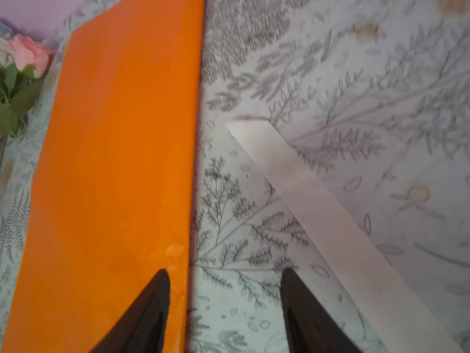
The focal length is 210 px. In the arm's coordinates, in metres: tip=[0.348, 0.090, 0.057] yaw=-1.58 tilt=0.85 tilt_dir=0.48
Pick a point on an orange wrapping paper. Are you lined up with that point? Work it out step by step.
Orange wrapping paper: at (109, 226)
Spot straight below the gripper: (258, 263)
Offset right in the picture ≈ -0.150 m
Offset up in the picture ≈ 0.022 m
Picture right, in the arm's axes = (cos(yaw), sin(yaw)) = (cos(-1.58), sin(-1.58)) = (-0.009, -1.000)
Picture up, in the arm's axes = (-sin(yaw), cos(yaw)) = (1.000, -0.009)
Move = offset right × picture right + offset up × picture up = -0.150 × (-0.009, -1.000) + 0.022 × (1.000, -0.009) = (0.023, 0.150) m
Target = tip + move = (0.348, 0.090) + (0.023, 0.150) = (0.371, 0.240) m
Distance to move = √(0.023² + 0.150²) = 0.152 m
Lined up (within 0.02 m)? 0.152 ≥ 0.02, so no
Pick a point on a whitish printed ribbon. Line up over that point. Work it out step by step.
Whitish printed ribbon: at (410, 330)
Spot straight below the gripper: (258, 263)
Offset right in the picture ≈ 0.074 m
Offset up in the picture ≈ -0.023 m
Picture right, in the arm's axes = (cos(yaw), sin(yaw)) = (cos(-1.58), sin(-1.58)) = (-0.009, -1.000)
Picture up, in the arm's axes = (-sin(yaw), cos(yaw)) = (1.000, -0.009)
Move = offset right × picture right + offset up × picture up = 0.074 × (-0.009, -1.000) + (-0.023) × (1.000, -0.009) = (-0.024, -0.074) m
Target = tip + move = (0.348, 0.090) + (-0.024, -0.074) = (0.324, 0.016) m
Distance to move = √((-0.024)² + (-0.074)²) = 0.078 m
Already lined up (within 0.02 m)? 0.078 ≥ 0.02, so no
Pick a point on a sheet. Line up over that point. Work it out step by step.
Sheet: at (381, 73)
Spot straight below the gripper: (258, 263)
Offset right in the picture ≈ 0.084 m
Offset up in the picture ≈ 0.106 m
Picture right, in the arm's axes = (cos(yaw), sin(yaw)) = (cos(-1.58), sin(-1.58)) = (-0.009, -1.000)
Picture up, in the arm's axes = (-sin(yaw), cos(yaw)) = (1.000, -0.009)
Move = offset right × picture right + offset up × picture up = 0.084 × (-0.009, -1.000) + 0.106 × (1.000, -0.009) = (0.105, -0.085) m
Target = tip + move = (0.348, 0.090) + (0.105, -0.085) = (0.453, 0.005) m
Distance to move = √(0.105² + (-0.085)²) = 0.135 m
Already lined up (within 0.02 m)? 0.135 ≥ 0.02, so no
